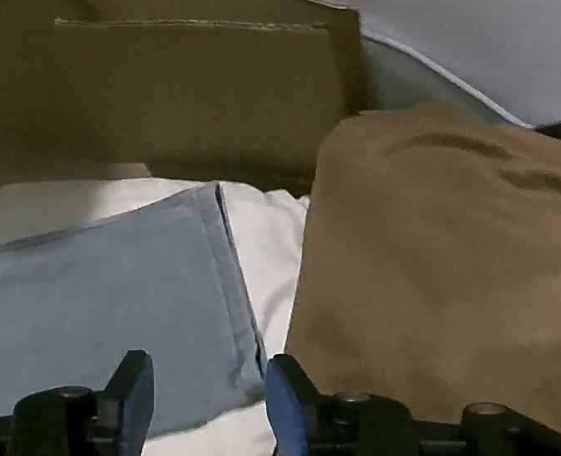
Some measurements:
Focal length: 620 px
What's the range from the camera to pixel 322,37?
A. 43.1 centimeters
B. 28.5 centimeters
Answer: A. 43.1 centimeters
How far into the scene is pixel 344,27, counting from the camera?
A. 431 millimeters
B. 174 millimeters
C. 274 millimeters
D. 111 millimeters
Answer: A. 431 millimeters
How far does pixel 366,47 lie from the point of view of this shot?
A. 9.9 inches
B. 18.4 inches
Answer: B. 18.4 inches
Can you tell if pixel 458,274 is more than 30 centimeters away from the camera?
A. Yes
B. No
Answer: A. Yes
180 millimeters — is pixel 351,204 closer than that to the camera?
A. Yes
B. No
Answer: B. No
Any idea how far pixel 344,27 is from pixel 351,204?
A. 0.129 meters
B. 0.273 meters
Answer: A. 0.129 meters
